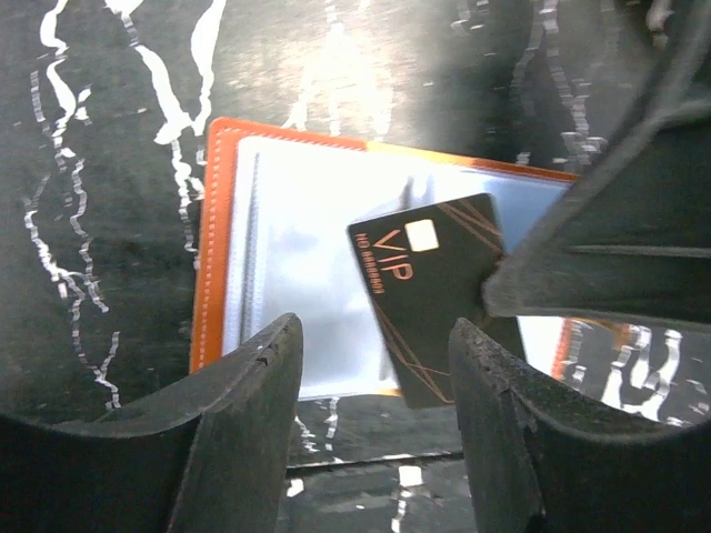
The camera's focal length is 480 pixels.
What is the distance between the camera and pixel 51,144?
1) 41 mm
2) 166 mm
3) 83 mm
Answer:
2
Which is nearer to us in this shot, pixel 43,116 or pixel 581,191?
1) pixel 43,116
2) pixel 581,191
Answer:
2
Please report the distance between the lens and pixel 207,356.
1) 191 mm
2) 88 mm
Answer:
1
